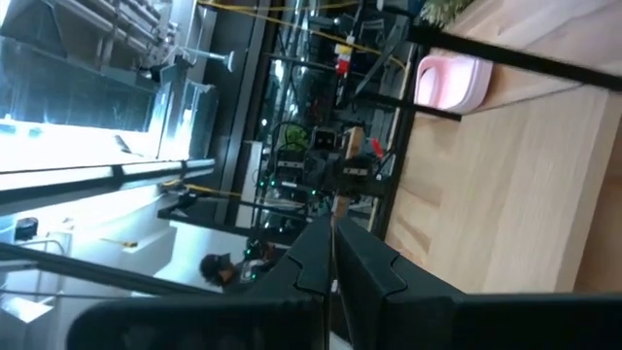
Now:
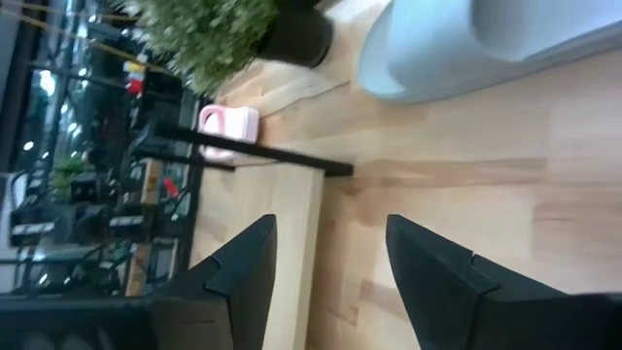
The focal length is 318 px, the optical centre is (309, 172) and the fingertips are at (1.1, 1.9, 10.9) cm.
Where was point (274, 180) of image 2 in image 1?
[524, 121]
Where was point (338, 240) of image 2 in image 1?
out of view
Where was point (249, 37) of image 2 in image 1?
out of view
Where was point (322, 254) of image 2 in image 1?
[599, 220]
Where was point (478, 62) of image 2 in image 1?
out of view
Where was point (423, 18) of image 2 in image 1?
out of view
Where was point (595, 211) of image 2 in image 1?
out of view
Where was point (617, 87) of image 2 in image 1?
out of view
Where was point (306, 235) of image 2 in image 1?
[584, 182]
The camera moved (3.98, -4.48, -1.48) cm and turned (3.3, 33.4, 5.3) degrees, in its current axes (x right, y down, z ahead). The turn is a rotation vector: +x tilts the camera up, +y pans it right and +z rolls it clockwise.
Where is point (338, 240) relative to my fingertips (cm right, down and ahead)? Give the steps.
In image 1: out of view, so can't triangulate
Depth by eye ~ 31.2 cm
Right of the camera = (x - centre x) * depth / focal length = (338 - 309) * 31.2 / 318 = 2.8 cm
Down from the camera = (y - centre y) * depth / focal length = (240 - 172) * 31.2 / 318 = 6.7 cm
Offset = (right, down, depth) - fingertips = (2.8, 6.7, 31.2) - (1.1, 1.9, 10.9) = (1.7, 4.8, 20.3) cm
Would the fingertips close on that exact spot? no
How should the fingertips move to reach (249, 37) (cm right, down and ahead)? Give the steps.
In image 1: out of view, so can't triangulate
Depth by eye ~ 28.9 cm
Right of the camera = (x - centre x) * depth / focal length = (249 - 309) * 28.9 / 318 = -5.5 cm
Down from the camera = (y - centre y) * depth / focal length = (37 - 172) * 28.9 / 318 = -12.3 cm
Offset = (right, down, depth) - fingertips = (-5.5, -12.3, 28.9) - (1.1, 1.9, 10.9) = (-6.6, -14.2, 18.0) cm
Would the fingertips close on that exact spot? no
